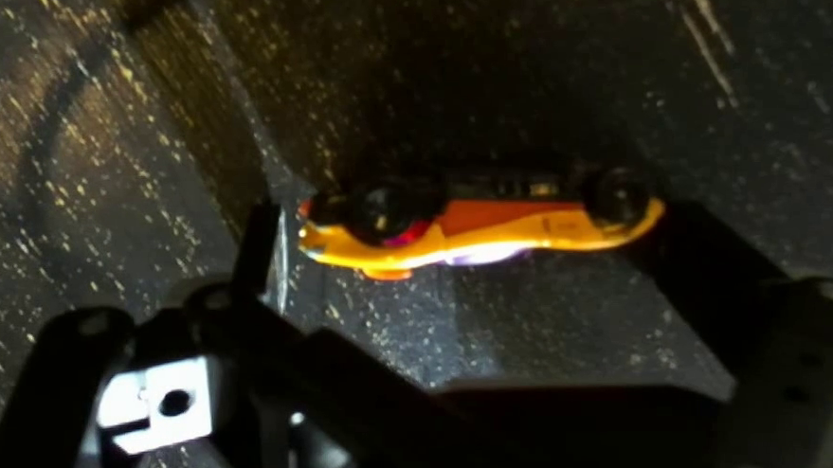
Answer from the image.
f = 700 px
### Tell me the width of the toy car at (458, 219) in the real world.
~1.8 cm

